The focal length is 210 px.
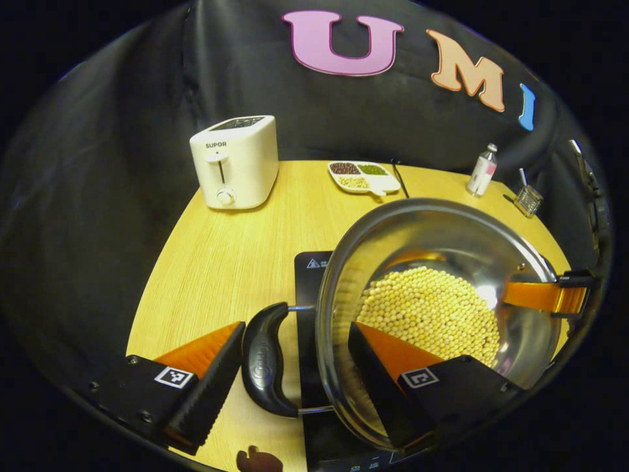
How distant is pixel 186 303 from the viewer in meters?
0.22

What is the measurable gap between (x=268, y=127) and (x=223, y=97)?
0.880ft

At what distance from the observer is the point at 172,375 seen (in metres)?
0.06

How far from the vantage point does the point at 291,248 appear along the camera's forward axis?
0.31 meters

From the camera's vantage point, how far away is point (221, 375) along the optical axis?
3.07 inches

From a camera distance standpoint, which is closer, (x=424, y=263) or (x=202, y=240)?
(x=424, y=263)

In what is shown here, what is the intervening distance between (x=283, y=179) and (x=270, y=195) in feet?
0.24

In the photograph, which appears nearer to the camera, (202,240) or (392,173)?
(202,240)

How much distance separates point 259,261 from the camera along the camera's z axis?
28.4 centimetres

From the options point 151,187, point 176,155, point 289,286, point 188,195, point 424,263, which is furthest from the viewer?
point 188,195

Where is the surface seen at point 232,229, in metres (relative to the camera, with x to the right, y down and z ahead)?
(-0.138, -0.012, 0.333)

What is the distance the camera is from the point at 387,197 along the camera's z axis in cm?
42.8

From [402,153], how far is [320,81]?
34.3cm

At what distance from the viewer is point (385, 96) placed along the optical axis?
16.90 inches

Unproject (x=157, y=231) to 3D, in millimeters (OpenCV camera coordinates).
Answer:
(-345, -14, 369)

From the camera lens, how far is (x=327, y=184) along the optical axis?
45.6cm

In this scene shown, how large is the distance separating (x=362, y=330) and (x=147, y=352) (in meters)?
0.25

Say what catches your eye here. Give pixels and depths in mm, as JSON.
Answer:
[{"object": "white toaster", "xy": [234, 161], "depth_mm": 290}, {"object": "worktop", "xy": [219, 262], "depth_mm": 278}]
